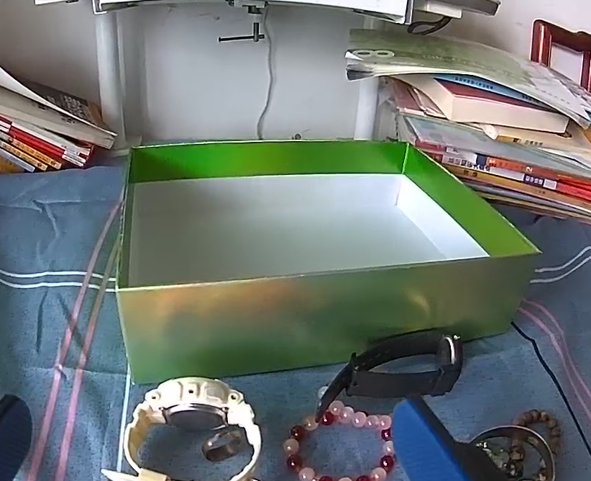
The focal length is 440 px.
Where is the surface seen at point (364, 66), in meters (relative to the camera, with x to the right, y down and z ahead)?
(0.069, -0.161, 0.388)

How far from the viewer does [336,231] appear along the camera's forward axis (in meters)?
0.414

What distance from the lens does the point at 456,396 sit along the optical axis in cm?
26.0

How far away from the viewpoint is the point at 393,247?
0.400 m

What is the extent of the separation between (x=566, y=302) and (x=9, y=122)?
61.5 cm

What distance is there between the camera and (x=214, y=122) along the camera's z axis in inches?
25.26

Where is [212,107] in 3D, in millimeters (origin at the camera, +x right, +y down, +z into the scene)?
(-117, -198, 629)

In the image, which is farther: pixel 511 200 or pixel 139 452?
pixel 511 200

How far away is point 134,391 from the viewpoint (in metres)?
0.235

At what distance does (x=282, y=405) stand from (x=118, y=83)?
46.4cm

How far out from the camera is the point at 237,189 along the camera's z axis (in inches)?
16.21

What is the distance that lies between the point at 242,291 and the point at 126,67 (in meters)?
0.496

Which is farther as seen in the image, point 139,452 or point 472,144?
point 472,144

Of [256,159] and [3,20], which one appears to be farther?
[3,20]

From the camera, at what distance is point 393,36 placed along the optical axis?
0.482m

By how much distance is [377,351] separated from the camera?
26.2cm

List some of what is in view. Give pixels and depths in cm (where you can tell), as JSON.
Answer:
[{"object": "black watch", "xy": [404, 370]}, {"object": "cream watch", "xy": [191, 438], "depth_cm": 21.3}, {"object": "empty green box", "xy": [324, 312], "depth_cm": 24.2}]

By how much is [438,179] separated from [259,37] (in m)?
0.311
